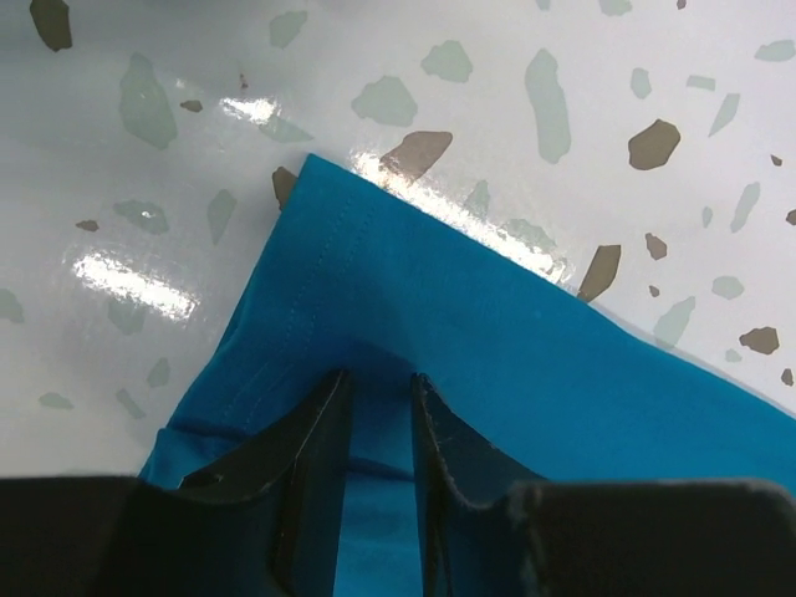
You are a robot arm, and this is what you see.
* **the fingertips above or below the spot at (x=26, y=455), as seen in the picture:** above
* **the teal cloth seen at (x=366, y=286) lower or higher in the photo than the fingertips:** higher
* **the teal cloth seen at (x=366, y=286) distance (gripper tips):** 3.0 centimeters
